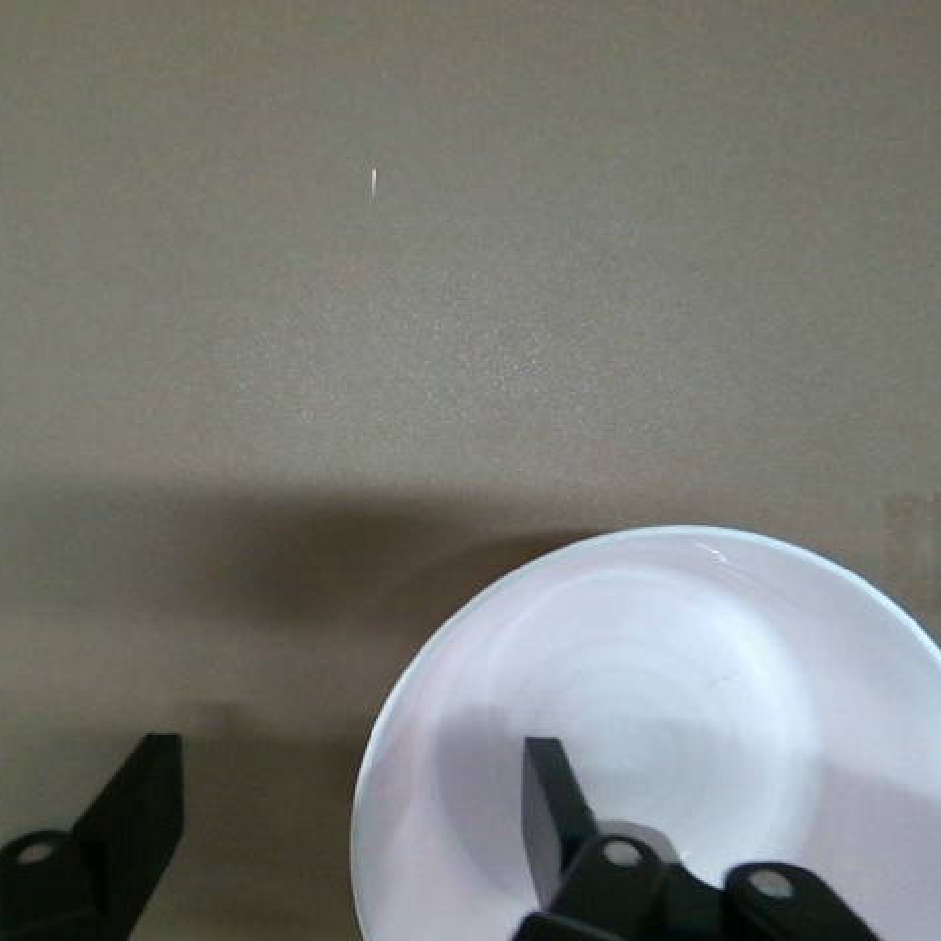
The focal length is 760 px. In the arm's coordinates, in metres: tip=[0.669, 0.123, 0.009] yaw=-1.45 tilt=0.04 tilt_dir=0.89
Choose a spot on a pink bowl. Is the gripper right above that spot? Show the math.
Pink bowl: at (687, 728)
Going straight down, the gripper lands at: (352, 766)
Offset right in the picture ~ 0.078 m
Offset up in the picture ~ 0.002 m
Picture right, in the arm's axes = (cos(yaw), sin(yaw)) = (cos(-1.45), sin(-1.45)) = (0.121, -0.993)
Picture up, in the arm's axes = (-sin(yaw), cos(yaw)) = (0.993, 0.121)
Move = offset right * picture right + offset up * picture up = 0.078 * (0.121, -0.993) + 0.002 * (0.993, 0.121) = (0.011, -0.077) m
New position = tip + move = (0.669, 0.123) + (0.011, -0.077) = (0.680, 0.046) m
Distance to move = sqrt(0.011**2 + (-0.077)**2) = 0.078 m
Lined up (within 0.02 m)? 0.078 >= 0.02, so no
